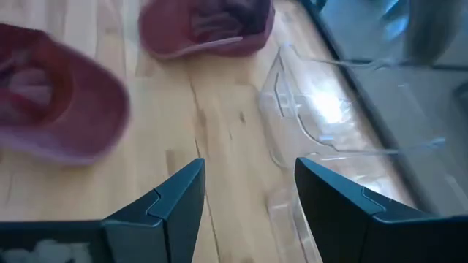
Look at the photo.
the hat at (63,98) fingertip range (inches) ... 12.1
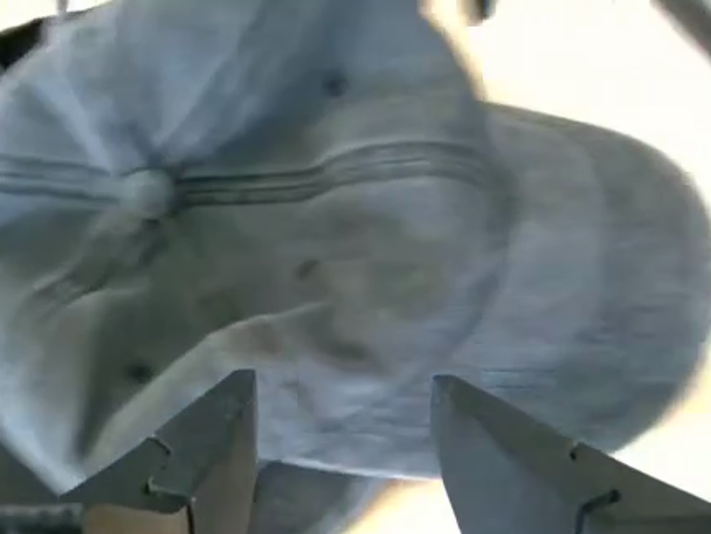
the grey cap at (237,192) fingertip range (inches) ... 5.5
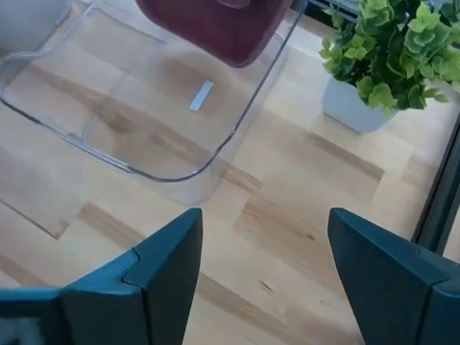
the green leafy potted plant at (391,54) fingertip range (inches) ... 7.7
